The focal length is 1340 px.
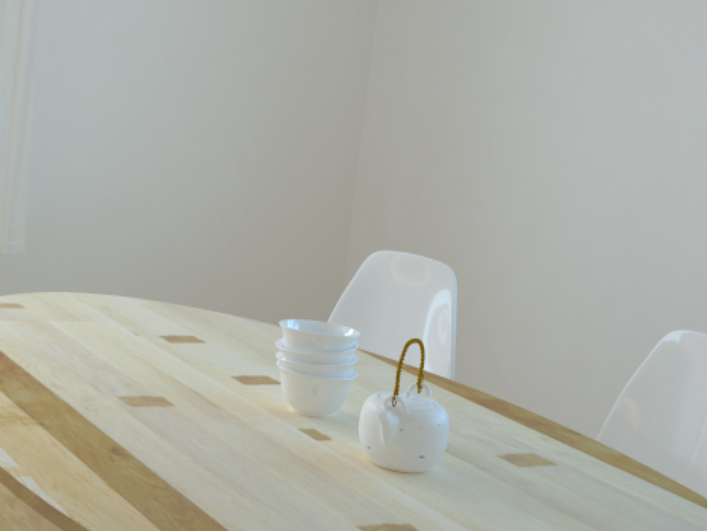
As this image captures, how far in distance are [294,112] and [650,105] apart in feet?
4.83

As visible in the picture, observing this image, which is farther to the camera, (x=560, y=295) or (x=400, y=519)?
(x=560, y=295)

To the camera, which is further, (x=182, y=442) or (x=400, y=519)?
(x=182, y=442)

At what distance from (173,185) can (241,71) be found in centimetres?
49

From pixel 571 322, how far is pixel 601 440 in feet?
3.88

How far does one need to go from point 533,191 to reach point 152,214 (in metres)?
1.33

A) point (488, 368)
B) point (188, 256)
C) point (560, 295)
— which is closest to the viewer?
point (560, 295)

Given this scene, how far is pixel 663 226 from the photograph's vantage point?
3954 mm

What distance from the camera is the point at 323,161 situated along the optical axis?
16.7ft

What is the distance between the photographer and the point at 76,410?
231 centimetres

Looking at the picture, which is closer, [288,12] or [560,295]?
[560,295]

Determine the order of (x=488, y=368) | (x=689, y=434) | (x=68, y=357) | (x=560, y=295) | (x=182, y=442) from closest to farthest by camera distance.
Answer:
(x=182, y=442)
(x=68, y=357)
(x=689, y=434)
(x=560, y=295)
(x=488, y=368)

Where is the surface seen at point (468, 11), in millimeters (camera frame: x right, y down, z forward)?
(402, -882, 4666)

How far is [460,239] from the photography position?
4.69m

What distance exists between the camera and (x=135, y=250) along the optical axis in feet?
15.5

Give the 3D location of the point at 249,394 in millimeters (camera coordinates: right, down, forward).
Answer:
(-201, 244, 2604)

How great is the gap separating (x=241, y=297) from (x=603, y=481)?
2.77m

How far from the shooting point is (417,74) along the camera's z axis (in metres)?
4.90

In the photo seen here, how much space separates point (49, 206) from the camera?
4.52 meters

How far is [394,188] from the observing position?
5.01 metres

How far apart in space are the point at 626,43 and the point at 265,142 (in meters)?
1.45

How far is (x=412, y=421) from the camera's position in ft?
7.31

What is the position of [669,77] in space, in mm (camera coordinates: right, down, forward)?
(900, -541, 3932)
